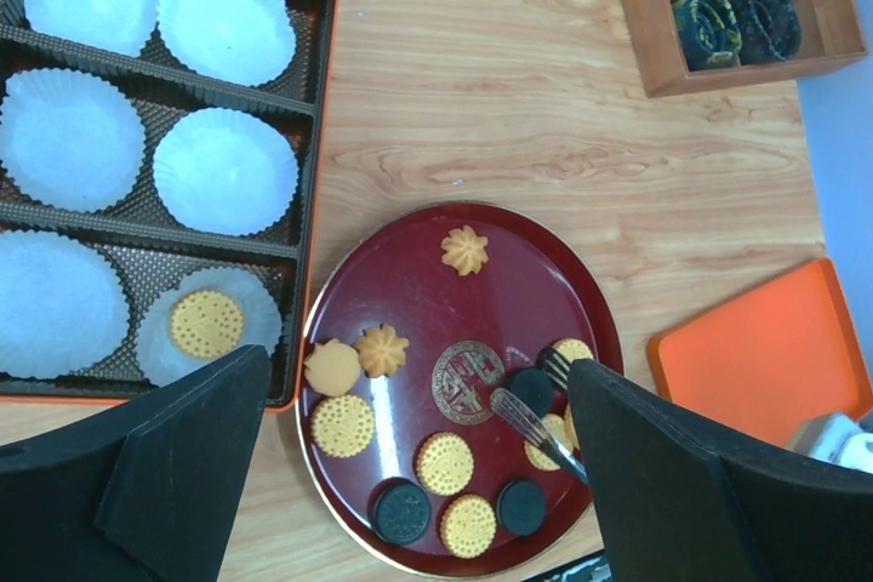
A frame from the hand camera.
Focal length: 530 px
Query: Is the right half of the image free of the part of the orange tray seen at (x=760, y=364)?
a. yes
b. no
Result: b. no
Query: In a photo editor, should I drag the black cookie seen at (x=399, y=515) right or left to bring it horizontally closer to the golden cookie seen at (x=206, y=318)?
a. right
b. left
Result: b. left
Query: Which side of the golden cookie seen at (x=206, y=318) would I tap, right or left as seen in the image, to move it closer to the black cookie seen at (x=399, y=515)?
a. right
b. left
Result: b. left
